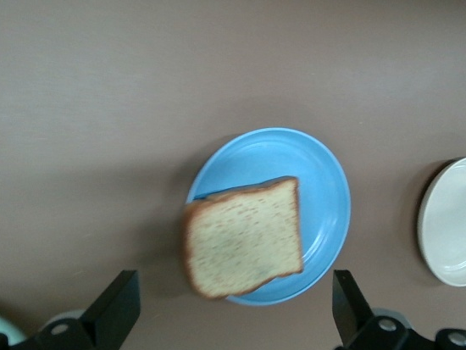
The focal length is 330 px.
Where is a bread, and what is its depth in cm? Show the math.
Pixel: (241, 230)
Edges: (233, 189), (256, 288)
Apparent size = sqrt((256 - 233)^2 + (288 - 189)^2) = 102 px
Real size ≈ 10.8 cm
Distance = focal length * real size / apparent size = 330 * 10.8 / 102 = 34.9 cm
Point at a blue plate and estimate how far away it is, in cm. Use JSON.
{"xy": [261, 155], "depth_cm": 37.3}
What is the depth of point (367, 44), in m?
0.427
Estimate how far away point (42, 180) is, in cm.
30.0
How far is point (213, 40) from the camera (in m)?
0.351
